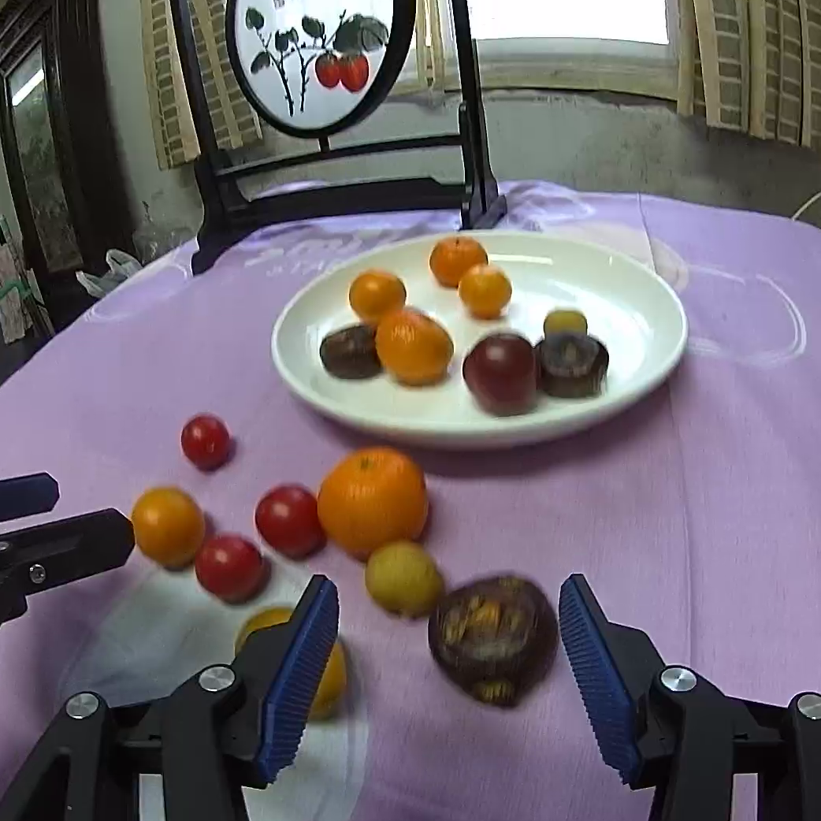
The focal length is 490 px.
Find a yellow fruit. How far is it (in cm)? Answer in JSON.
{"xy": [401, 577], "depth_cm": 17.0}
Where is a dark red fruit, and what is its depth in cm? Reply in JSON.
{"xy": [502, 375], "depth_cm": 22.8}
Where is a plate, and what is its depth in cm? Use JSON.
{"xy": [633, 310], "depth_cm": 29.7}
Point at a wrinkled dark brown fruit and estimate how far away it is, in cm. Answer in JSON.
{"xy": [493, 631], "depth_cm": 14.9}
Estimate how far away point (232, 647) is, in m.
0.175
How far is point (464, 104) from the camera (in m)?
0.360
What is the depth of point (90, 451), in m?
0.278
